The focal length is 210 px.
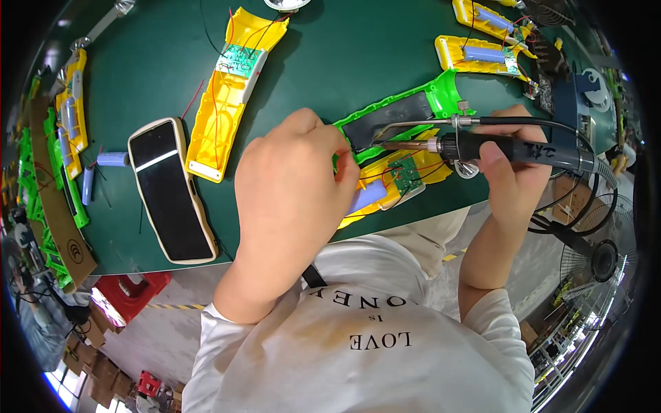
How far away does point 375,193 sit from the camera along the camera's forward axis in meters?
0.184

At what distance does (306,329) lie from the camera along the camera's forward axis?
0.648 feet

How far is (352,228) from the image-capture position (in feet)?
0.744

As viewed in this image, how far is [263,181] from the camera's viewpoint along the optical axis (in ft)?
0.401

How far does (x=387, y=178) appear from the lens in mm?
186

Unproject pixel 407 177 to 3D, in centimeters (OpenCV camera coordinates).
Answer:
(7.8, -2.5, 18.6)

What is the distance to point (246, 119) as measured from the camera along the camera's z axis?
0.174m

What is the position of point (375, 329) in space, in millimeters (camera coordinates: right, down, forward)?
(54, 131, 192)

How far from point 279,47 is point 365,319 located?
286 millimetres

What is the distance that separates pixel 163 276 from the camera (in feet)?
3.452

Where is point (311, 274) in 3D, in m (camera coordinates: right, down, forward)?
(-0.018, 0.111, 0.326)

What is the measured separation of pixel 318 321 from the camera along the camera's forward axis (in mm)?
212

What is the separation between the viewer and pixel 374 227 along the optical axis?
0.232m
